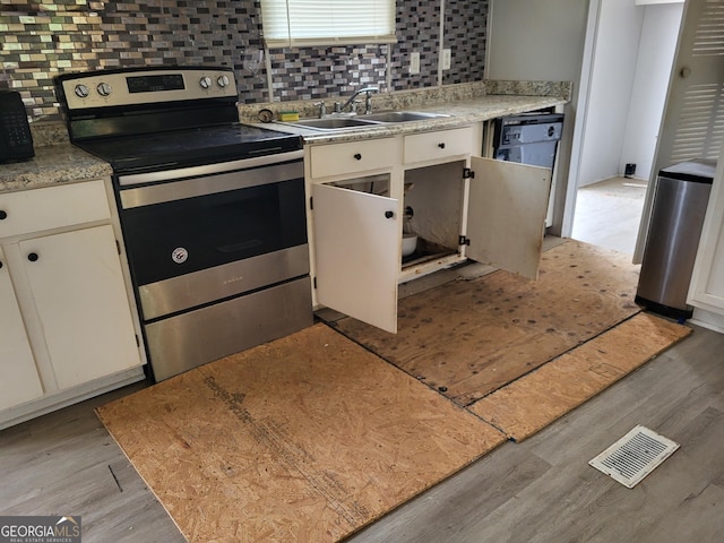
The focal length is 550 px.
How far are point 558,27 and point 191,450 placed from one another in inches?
126

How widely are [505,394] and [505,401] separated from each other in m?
0.05

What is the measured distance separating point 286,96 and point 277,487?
203 centimetres

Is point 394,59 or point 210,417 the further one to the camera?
point 394,59

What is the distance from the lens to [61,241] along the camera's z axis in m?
1.87

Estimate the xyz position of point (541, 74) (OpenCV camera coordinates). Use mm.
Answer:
(1171, -1289, 3562)

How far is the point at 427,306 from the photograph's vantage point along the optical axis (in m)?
2.86

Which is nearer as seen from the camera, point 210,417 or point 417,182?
point 210,417

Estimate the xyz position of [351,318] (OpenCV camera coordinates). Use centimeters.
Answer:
(-5, 24, 276)

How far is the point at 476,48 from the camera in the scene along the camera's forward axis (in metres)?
3.77

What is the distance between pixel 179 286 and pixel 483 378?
1.28 m

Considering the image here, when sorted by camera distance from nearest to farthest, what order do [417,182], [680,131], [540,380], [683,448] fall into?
[683,448] → [540,380] → [680,131] → [417,182]

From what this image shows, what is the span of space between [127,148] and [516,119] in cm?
209

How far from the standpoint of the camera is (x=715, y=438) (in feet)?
6.14

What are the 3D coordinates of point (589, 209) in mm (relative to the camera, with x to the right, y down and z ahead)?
(1838, -497, 4398)

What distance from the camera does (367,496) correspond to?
64.6 inches

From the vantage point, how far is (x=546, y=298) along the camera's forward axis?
9.55ft

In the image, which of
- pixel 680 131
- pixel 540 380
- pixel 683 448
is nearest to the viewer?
pixel 683 448

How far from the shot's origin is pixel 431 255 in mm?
3227

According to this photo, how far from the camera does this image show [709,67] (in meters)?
2.63

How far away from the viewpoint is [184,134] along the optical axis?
241cm

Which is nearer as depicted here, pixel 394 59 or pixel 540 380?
pixel 540 380

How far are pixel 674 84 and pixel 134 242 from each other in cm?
263
